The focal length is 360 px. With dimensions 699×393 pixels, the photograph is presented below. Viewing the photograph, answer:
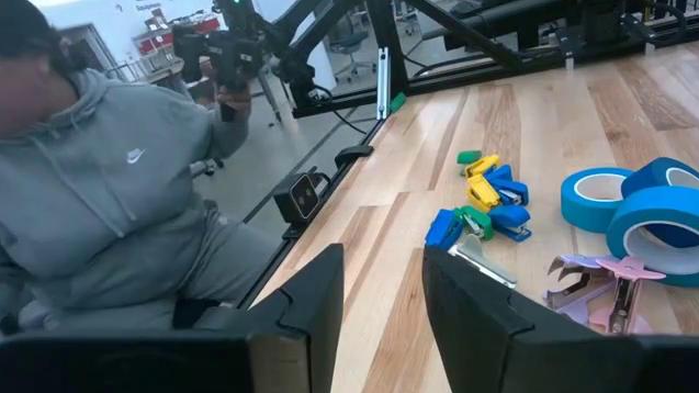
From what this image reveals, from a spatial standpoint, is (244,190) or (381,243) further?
(244,190)

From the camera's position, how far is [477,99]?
618mm

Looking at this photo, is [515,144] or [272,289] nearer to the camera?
[272,289]

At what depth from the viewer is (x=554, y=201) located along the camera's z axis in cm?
33.2

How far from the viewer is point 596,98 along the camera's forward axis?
0.483 metres

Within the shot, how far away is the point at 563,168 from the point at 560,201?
0.060 meters

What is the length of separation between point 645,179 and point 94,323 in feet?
2.262

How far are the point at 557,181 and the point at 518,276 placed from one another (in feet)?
0.454

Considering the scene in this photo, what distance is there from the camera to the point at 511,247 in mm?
300

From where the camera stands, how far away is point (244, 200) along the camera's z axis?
2422 mm

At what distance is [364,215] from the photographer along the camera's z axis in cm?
41.4

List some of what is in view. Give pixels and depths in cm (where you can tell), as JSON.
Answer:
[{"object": "grey hoodie", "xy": [120, 208]}, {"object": "pale pink staple remover", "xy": [602, 281], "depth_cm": 23.6}]

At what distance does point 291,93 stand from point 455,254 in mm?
695

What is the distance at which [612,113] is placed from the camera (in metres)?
0.436

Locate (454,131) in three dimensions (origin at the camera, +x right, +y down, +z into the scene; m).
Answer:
(0.159, -0.098, 0.538)

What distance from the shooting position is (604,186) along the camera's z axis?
30.8 centimetres

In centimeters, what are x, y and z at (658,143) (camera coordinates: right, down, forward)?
(31.2, -5.4, 35.7)

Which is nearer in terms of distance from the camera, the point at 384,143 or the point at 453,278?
the point at 453,278
